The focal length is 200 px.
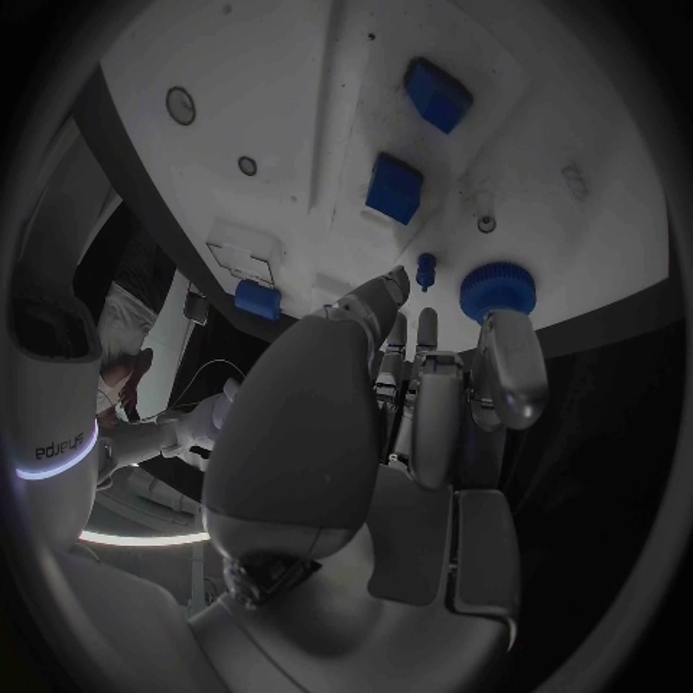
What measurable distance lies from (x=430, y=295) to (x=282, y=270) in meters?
0.162

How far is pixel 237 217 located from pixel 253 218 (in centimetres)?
1.8

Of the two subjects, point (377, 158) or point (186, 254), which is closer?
point (377, 158)

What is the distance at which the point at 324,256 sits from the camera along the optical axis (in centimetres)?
17.1

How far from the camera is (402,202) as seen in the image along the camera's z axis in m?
0.075

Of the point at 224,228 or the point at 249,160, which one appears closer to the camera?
the point at 249,160

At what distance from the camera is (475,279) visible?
4.93 inches

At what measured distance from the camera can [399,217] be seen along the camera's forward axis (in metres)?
0.083

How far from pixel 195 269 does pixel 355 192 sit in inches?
12.82

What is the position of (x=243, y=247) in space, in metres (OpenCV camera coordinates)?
(-0.095, -0.072, 0.152)

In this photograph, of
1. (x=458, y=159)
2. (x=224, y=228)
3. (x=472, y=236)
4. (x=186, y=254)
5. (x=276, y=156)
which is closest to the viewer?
(x=458, y=159)

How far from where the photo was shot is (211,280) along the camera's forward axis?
308 millimetres

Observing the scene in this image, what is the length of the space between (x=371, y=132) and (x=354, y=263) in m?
0.105

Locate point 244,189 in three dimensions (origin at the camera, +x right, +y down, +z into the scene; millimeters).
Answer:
(-72, -87, 108)

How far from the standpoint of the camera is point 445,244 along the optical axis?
11.8cm

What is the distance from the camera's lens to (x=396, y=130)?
6.1 cm

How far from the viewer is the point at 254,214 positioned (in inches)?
5.27

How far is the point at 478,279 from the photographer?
4.84 inches

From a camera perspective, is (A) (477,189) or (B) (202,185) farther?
(B) (202,185)

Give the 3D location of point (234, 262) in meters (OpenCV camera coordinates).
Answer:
(-0.117, -0.071, 0.175)

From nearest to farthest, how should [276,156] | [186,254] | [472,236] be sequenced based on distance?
[276,156] < [472,236] < [186,254]

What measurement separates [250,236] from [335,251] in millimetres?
79
